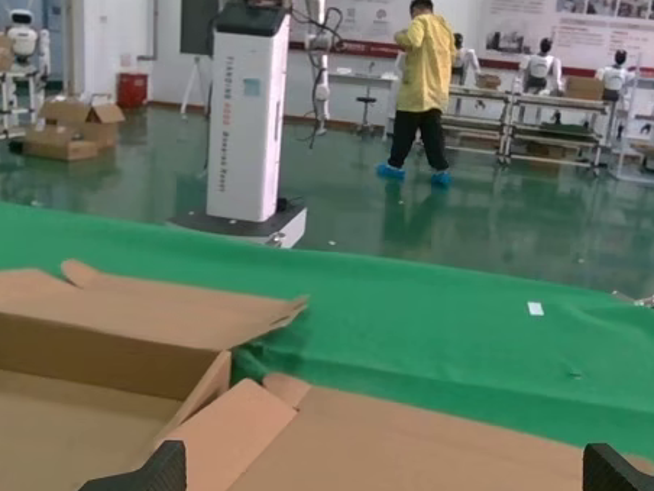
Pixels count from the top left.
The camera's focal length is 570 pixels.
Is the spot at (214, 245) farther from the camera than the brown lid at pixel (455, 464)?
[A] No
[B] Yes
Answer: B
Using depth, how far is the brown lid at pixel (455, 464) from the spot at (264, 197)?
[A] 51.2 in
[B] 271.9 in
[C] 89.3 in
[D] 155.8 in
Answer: C
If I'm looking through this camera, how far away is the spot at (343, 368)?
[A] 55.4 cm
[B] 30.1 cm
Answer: A
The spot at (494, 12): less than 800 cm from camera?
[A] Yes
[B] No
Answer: A
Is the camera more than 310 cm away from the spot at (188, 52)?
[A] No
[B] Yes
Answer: B
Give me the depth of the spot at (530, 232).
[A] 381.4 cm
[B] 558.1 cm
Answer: A
